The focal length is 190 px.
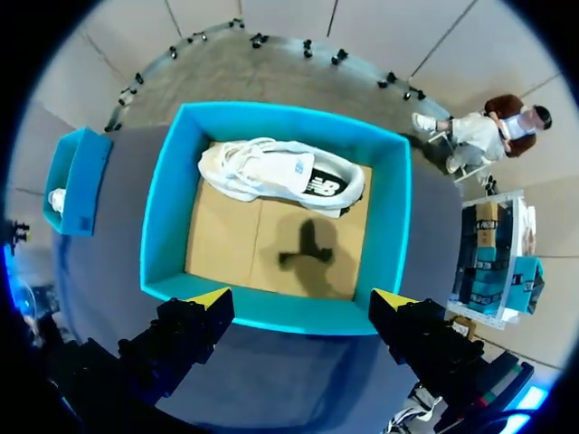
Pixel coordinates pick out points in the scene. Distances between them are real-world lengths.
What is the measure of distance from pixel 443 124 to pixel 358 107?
2.182ft

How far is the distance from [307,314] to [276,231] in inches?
6.38

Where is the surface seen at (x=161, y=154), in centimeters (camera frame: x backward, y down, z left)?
(-21.4, -10.2, 21.0)

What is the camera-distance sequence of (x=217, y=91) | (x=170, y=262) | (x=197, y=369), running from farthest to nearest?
(x=217, y=91), (x=197, y=369), (x=170, y=262)

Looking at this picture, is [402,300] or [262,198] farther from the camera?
[262,198]

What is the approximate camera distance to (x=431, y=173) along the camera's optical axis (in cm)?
40.6

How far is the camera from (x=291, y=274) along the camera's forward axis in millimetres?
352

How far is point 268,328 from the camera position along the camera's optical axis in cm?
21.2

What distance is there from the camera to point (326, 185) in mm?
326

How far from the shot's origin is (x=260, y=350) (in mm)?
340

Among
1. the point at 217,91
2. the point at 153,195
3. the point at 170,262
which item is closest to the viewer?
the point at 153,195

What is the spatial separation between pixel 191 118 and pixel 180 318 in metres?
0.32

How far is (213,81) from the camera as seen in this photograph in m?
1.16

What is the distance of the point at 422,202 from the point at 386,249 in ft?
0.72

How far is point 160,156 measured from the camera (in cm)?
21.4

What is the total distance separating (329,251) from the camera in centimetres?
36.1

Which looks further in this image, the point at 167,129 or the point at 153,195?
the point at 167,129

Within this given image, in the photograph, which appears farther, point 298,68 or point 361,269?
point 298,68

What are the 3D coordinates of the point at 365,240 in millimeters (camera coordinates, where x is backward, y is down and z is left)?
(-357, 34, -125)

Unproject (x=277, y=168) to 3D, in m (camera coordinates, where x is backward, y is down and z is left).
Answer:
(-0.274, -0.080, 0.037)

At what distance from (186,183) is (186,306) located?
0.30 meters

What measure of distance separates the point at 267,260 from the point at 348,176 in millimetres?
210

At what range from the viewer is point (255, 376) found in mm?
332
